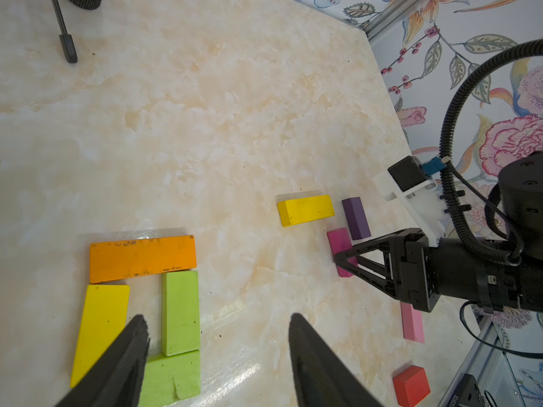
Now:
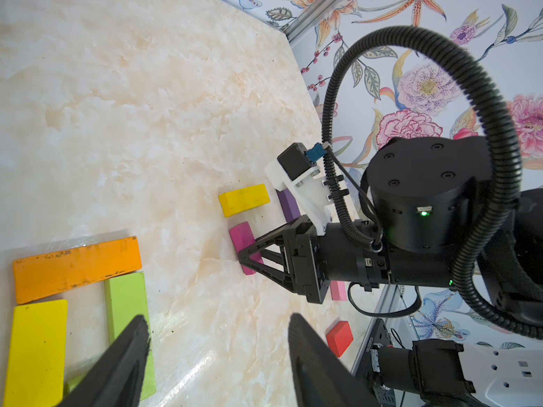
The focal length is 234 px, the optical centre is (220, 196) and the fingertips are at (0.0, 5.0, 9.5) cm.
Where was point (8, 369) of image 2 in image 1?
[78, 339]
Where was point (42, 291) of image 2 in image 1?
[110, 275]
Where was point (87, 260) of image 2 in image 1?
[149, 252]
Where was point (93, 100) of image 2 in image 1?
[165, 104]
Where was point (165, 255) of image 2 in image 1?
[219, 258]
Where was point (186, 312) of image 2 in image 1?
[235, 319]
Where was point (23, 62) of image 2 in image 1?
[111, 70]
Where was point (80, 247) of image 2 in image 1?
[144, 239]
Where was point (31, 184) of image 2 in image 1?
[110, 177]
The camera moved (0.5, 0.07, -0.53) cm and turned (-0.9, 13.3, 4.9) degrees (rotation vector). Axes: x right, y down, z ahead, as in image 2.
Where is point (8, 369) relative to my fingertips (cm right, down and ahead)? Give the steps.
In image 1: (78, 339)
Lens distortion: small
With the camera's turn undone = (78, 339) rotated by (0.9, -13.3, -4.9) degrees = (8, 377)
Parallax in y = 377 - 369 = 8 px, too small to triangulate
Depth by eye: about 14.2 cm
Right of the camera: about -12.9 cm
Down from the camera: about 9.9 cm
From the fingertips = (right, down, depth) - fingertips = (-12.9, 9.9, 14.2) - (0.0, 5.0, 9.5) = (-12.9, 4.9, 4.7) cm
Is that point where the fingertips would close? no
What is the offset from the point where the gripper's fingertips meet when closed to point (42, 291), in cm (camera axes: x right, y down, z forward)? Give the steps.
In image 1: (110, 275)
Lens distortion: small
With the camera's turn undone = (110, 275) rotated by (0.9, -13.3, -4.9) degrees = (44, 295)
Parallax in y = 295 - 291 = 4 px, too small to triangulate
Depth by eye: about 16.2 cm
Right of the camera: about -12.3 cm
Down from the camera: about 6.2 cm
From the fingertips = (right, down, depth) - fingertips = (-12.3, 6.2, 16.2) - (0.0, 5.0, 9.5) = (-12.3, 1.2, 6.7) cm
Is that point where the fingertips would close? no
